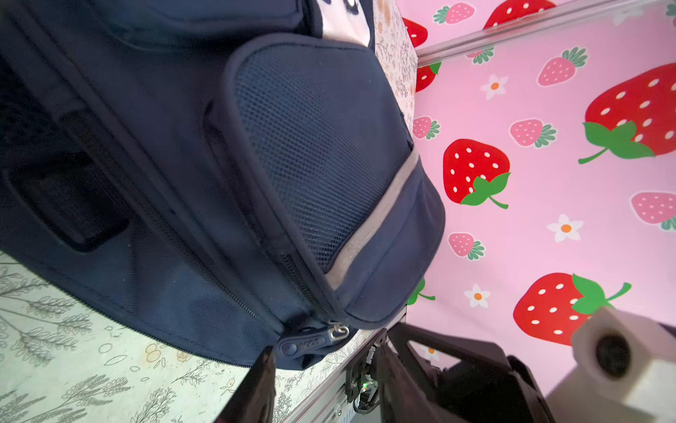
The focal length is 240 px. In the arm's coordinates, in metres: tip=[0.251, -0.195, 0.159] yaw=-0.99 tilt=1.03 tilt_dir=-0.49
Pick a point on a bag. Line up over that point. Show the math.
Bag: at (219, 196)
Spot straight below the gripper: (206, 309)
Error right in the image ~ -0.020 m, after correcting for the viewing angle (in raw pixels, the point is right of the landing spot)
Error up in the image ~ 0.061 m
Image right, in the arm's axes = (cos(yaw), sin(yaw)) = (cos(-0.99), sin(-0.99)) = (0.549, -0.836)
Image up, in the arm's axes = (-sin(yaw), cos(yaw)) = (0.836, 0.549)
Move = error right * image right + error up * image up = -0.020 * (0.549, -0.836) + 0.061 * (0.836, 0.549) = (0.040, 0.050) m
New position = tip + move = (0.251, -0.195) + (0.040, 0.050) = (0.291, -0.145) m
Distance to move = sqrt(0.040**2 + 0.050**2) = 0.064 m
Lined up before the move (within 0.02 m)? 0.064 >= 0.02, so no
